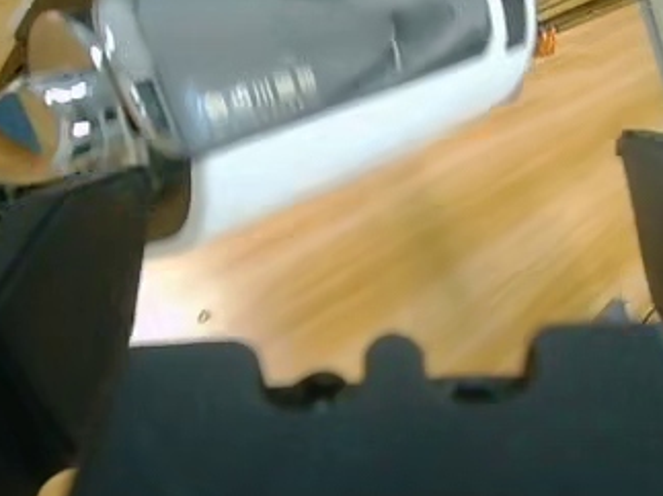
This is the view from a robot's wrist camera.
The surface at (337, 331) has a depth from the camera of 46.7 centimetres.
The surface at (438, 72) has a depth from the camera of 23.6 centimetres.
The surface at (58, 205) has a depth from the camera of 9.3 centimetres.
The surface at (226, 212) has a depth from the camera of 19.3 centimetres.
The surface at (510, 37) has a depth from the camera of 26.3 centimetres.
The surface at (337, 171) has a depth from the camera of 22.0 centimetres.
